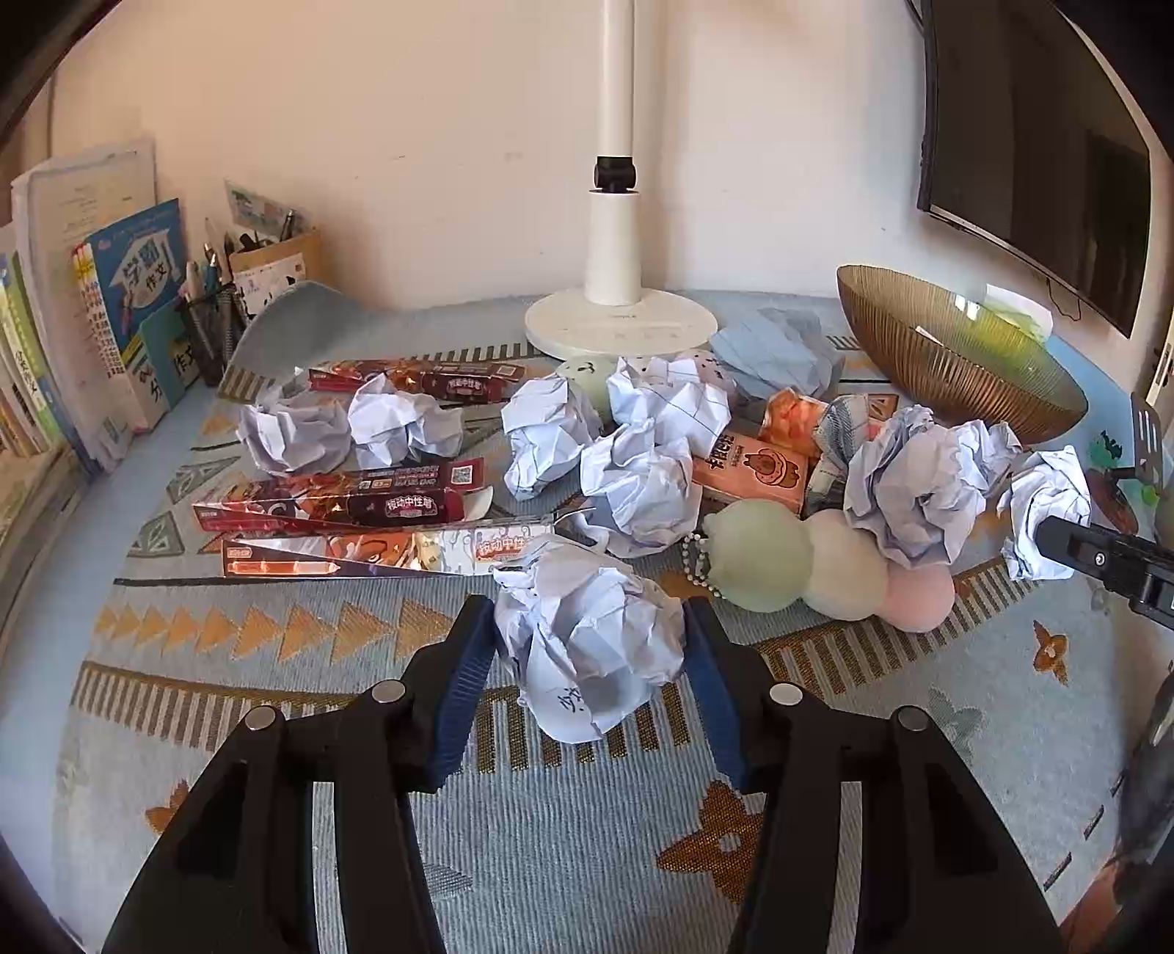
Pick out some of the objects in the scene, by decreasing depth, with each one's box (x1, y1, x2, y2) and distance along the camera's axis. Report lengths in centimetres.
white lamp stand: [525, 0, 718, 360], 34.6 cm
red pen box: [308, 359, 526, 404], 27.5 cm
crumpled blue paper: [710, 307, 842, 399], 20.9 cm
orange snack box: [693, 430, 809, 514], 19.9 cm
red pen box: [193, 458, 488, 533], 19.6 cm
crumpled blue paper: [844, 406, 1021, 569], 12.5 cm

